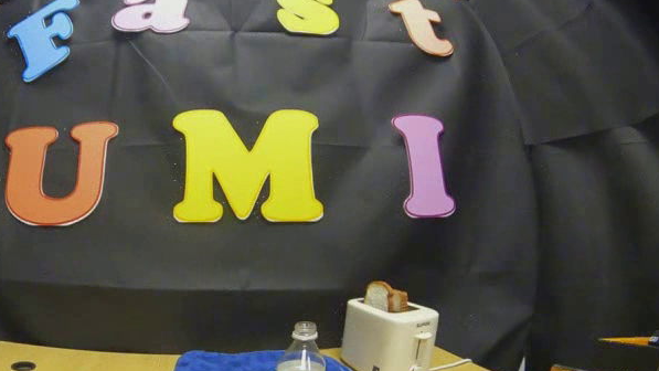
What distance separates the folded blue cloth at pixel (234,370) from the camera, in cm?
53.0 cm

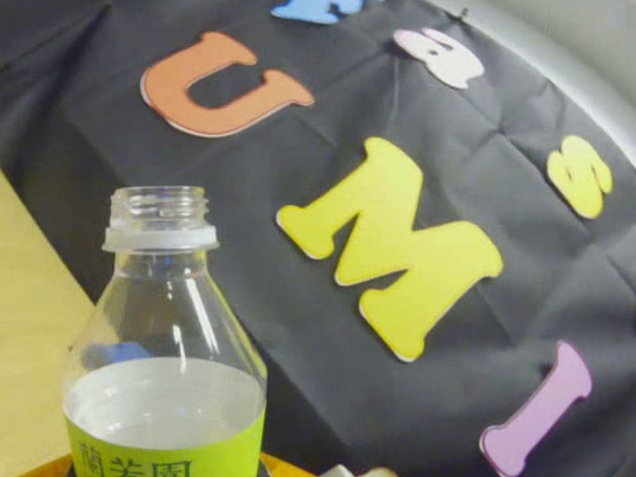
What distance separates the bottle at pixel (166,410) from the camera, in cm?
8.3 cm

